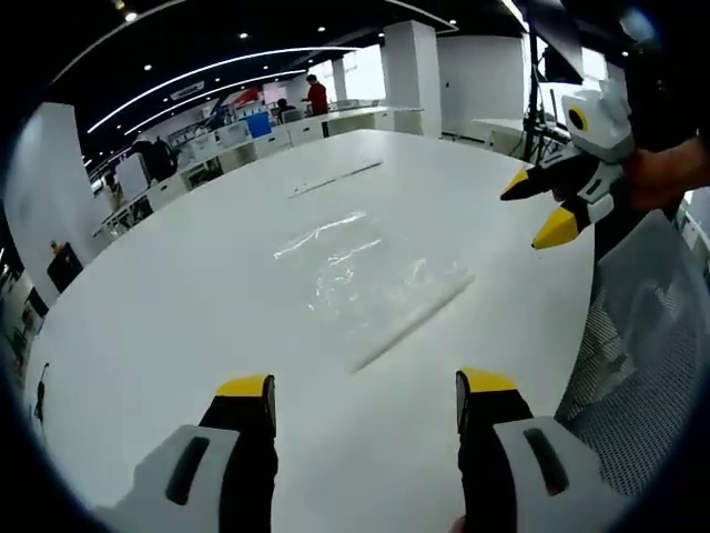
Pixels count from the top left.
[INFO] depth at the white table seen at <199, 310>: 10 inches.
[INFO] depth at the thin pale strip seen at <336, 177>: 22 inches.
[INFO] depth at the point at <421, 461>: 5 inches.
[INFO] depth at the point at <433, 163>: 24 inches.
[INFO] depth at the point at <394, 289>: 10 inches.
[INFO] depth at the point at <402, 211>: 16 inches.
